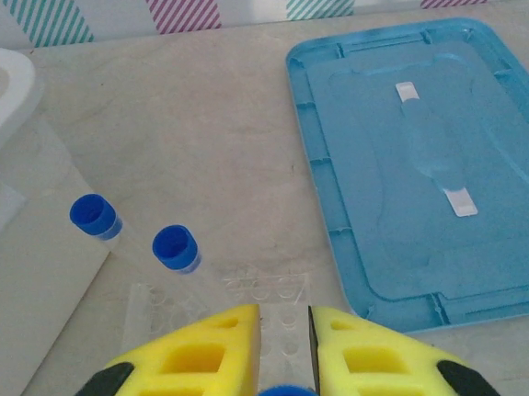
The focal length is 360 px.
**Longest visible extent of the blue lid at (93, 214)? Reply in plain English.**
My estimate is 21 millimetres.

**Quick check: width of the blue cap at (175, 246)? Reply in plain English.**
20 millimetres

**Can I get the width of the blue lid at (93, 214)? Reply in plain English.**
My estimate is 15 millimetres.

